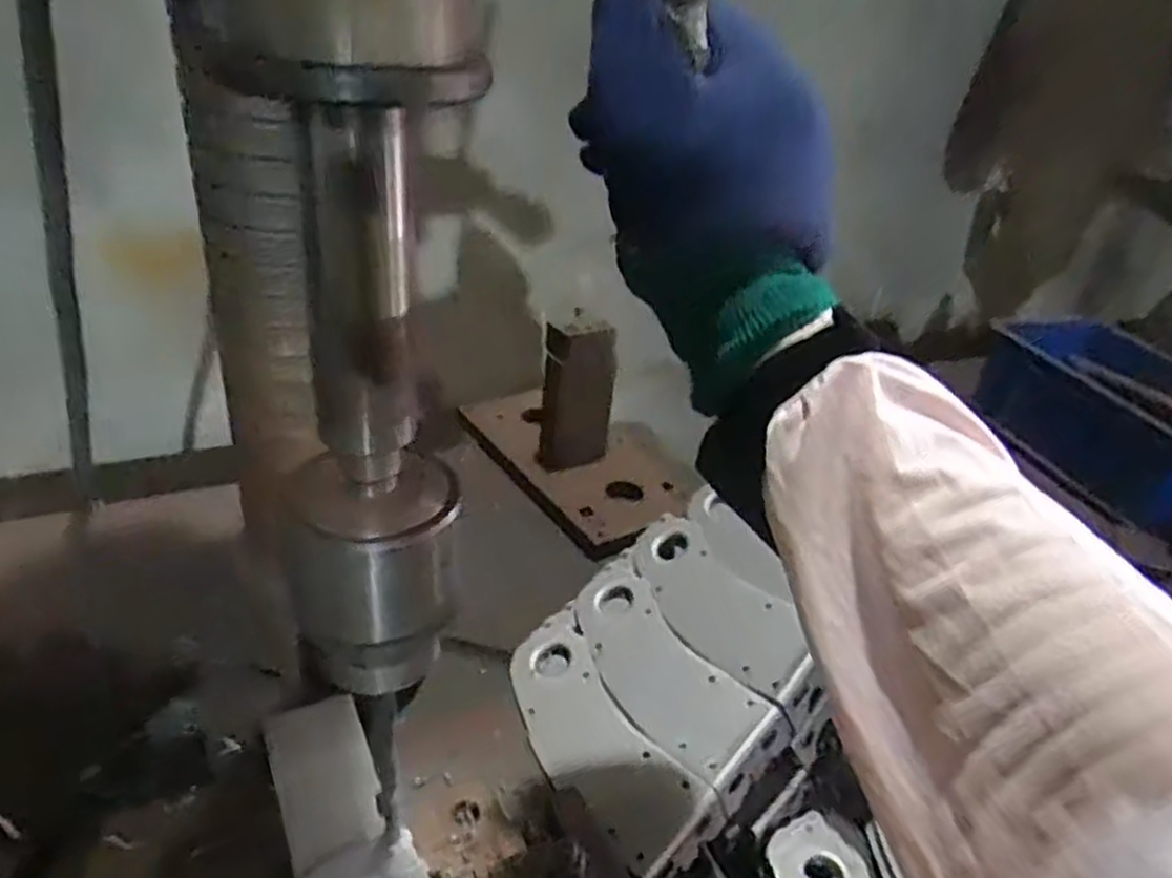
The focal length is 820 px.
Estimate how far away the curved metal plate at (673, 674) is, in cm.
53.3
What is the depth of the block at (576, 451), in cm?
85.7
